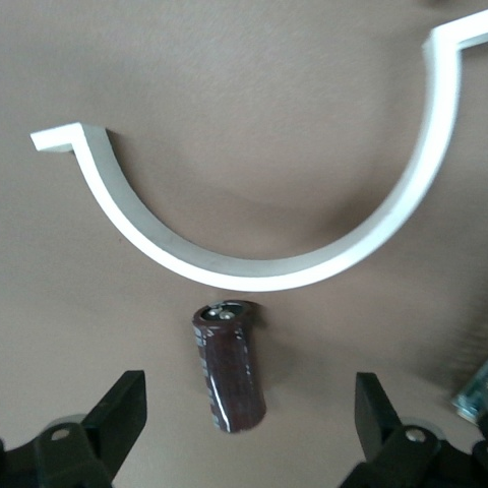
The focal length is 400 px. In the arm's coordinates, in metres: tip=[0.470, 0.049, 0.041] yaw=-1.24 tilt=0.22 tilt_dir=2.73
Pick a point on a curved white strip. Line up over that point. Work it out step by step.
Curved white strip: at (188, 259)
Where the gripper would land: (269, 341)
Gap right in the image ≈ -0.034 m
Gap up in the image ≈ 0.051 m
Image right, in the arm's axes = (cos(yaw), sin(yaw)) = (cos(-1.24), sin(-1.24)) = (0.325, -0.946)
Image up, in the arm's axes = (-sin(yaw), cos(yaw)) = (0.946, 0.325)
Move = gap right × image right + gap up × image up = -0.034 × (0.325, -0.946) + 0.051 × (0.946, 0.325) = (0.037, 0.049) m
Target = tip + move = (0.470, 0.049) + (0.037, 0.049) = (0.507, 0.098) m
Distance to move = √(0.037² + 0.049²) = 0.061 m
Lined up before the move (within 0.02 m)? 0.061 ≥ 0.02, so no
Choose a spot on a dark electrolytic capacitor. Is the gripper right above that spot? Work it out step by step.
Dark electrolytic capacitor: at (223, 324)
Where the gripper would land: (269, 341)
Gap right in the image ≈ -0.019 m
Gap up in the image ≈ 0.018 m
Image right, in the arm's axes = (cos(yaw), sin(yaw)) = (cos(-1.24), sin(-1.24)) = (0.325, -0.946)
Image up, in the arm's axes = (-sin(yaw), cos(yaw)) = (0.946, 0.325)
Move = gap right × image right + gap up × image up = -0.019 × (0.325, -0.946) + 0.018 × (0.946, 0.325) = (0.011, 0.024) m
Target = tip + move = (0.470, 0.049) + (0.011, 0.024) = (0.481, 0.073) m
Distance to move = √(0.011² + 0.024²) = 0.026 m
Lined up (within 0.02 m)? 0.026 ≥ 0.02, so no
